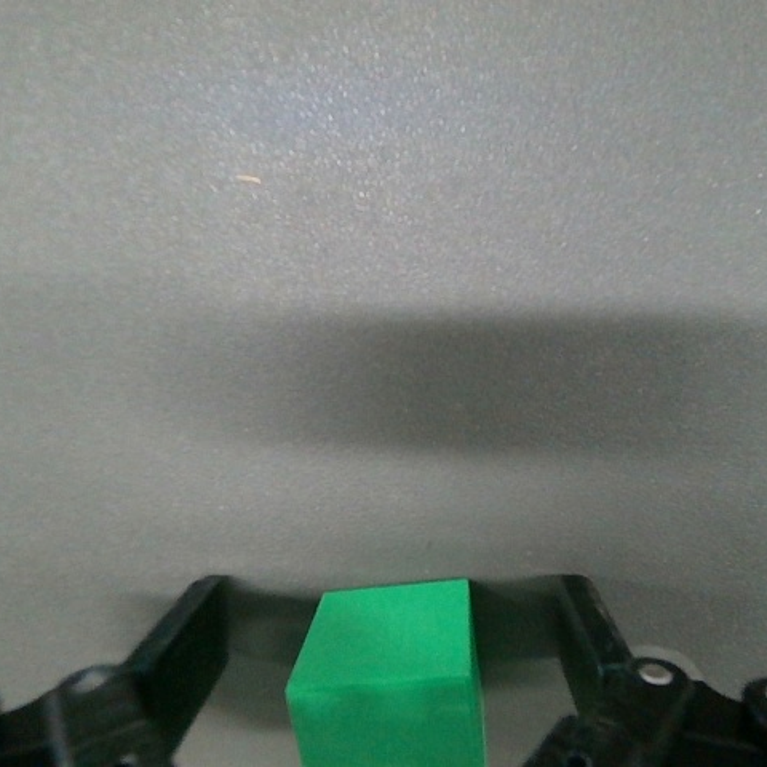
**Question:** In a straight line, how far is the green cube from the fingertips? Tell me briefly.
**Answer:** The Euclidean distance from the gripper fingertips to the green cube is 54mm.

